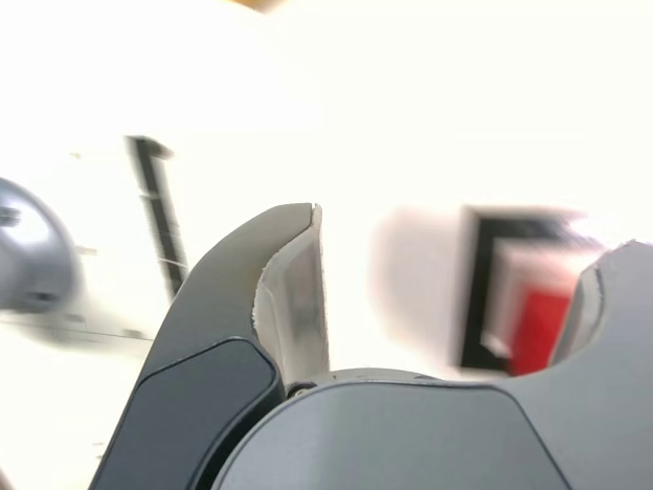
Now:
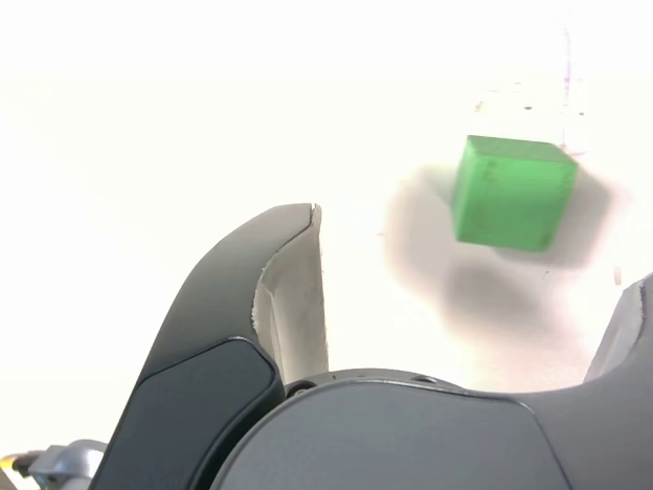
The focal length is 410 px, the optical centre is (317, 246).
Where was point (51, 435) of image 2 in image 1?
out of view
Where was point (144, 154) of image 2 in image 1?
out of view
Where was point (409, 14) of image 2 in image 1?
out of view
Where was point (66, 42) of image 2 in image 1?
out of view
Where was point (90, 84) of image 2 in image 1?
out of view
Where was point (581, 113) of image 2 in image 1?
out of view
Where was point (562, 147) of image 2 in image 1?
out of view
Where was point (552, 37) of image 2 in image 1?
out of view
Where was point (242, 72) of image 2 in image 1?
out of view
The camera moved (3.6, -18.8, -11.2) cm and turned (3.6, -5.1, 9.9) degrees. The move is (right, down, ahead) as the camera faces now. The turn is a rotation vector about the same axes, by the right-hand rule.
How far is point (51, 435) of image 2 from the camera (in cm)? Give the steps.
Same point in image 1: out of view, so can't triangulate
Depth by eye ≈ 41.6 cm
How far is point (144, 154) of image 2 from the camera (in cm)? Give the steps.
Same point in image 1: out of view, so can't triangulate
Depth by eye ≈ 24.8 cm
